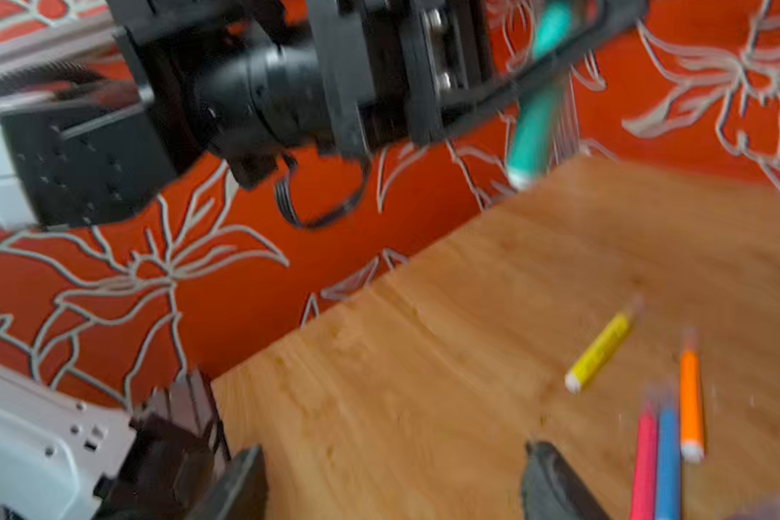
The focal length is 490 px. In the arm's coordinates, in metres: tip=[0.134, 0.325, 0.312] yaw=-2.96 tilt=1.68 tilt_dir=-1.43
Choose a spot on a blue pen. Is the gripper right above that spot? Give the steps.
Blue pen: at (670, 460)
Spot straight below the gripper: below the image
Error right in the image ~ 0.128 m
Error up in the image ~ 0.207 m
Image right, in the arm's axes = (cos(yaw), sin(yaw)) = (cos(-2.96), sin(-2.96)) = (-0.984, -0.181)
Image up, in the arm's axes = (-sin(yaw), cos(yaw)) = (0.181, -0.984)
Move = error right * image right + error up * image up = 0.128 * (-0.984, -0.181) + 0.207 * (0.181, -0.984) = (-0.088, -0.227) m
Goal = tip + move = (0.134, 0.325) + (-0.088, -0.227) = (0.046, 0.098) m
Length of the move = sqrt((-0.088)**2 + (-0.227)**2) = 0.243 m
Lined up (within 0.02 m)? 0.243 >= 0.02, so no
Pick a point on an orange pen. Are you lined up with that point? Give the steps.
Orange pen: at (690, 378)
Spot straight below the gripper: below the image
Error right in the image ~ 0.179 m
Error up in the image ~ 0.269 m
Image right, in the arm's axes = (cos(yaw), sin(yaw)) = (cos(-2.96), sin(-2.96)) = (-0.984, -0.181)
Image up, in the arm's axes = (-sin(yaw), cos(yaw)) = (0.181, -0.984)
Move = error right * image right + error up * image up = 0.179 * (-0.984, -0.181) + 0.269 * (0.181, -0.984) = (-0.127, -0.297) m
Goal = tip + move = (0.134, 0.325) + (-0.127, -0.297) = (0.007, 0.028) m
Length of the move = sqrt((-0.127)**2 + (-0.297)**2) = 0.323 m
Lined up (within 0.02 m)? 0.323 >= 0.02, so no
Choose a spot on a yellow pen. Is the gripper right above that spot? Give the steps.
Yellow pen: at (603, 348)
Spot straight below the gripper: below the image
Error right in the image ~ 0.127 m
Error up in the image ~ 0.328 m
Image right, in the arm's axes = (cos(yaw), sin(yaw)) = (cos(-2.96), sin(-2.96)) = (-0.984, -0.181)
Image up, in the arm's axes = (-sin(yaw), cos(yaw)) = (0.181, -0.984)
Move = error right * image right + error up * image up = 0.127 * (-0.984, -0.181) + 0.328 * (0.181, -0.984) = (-0.066, -0.346) m
Goal = tip + move = (0.134, 0.325) + (-0.066, -0.346) = (0.068, -0.021) m
Length of the move = sqrt((-0.066)**2 + (-0.346)**2) = 0.352 m
Lined up (within 0.02 m)? 0.352 >= 0.02, so no
